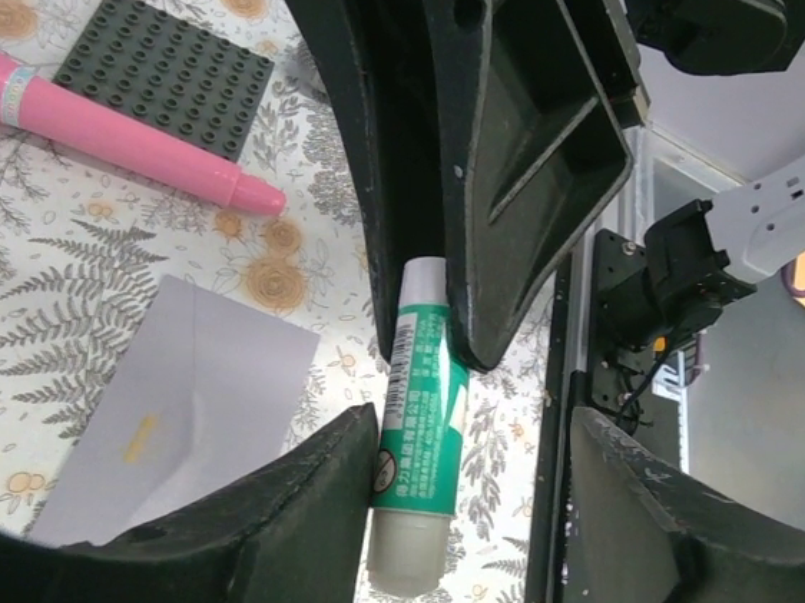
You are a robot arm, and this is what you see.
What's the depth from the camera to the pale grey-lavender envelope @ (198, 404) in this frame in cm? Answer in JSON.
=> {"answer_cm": 39.2}
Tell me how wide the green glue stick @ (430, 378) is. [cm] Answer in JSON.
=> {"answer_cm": 1.8}
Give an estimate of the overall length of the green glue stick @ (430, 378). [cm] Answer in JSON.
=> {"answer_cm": 7.8}
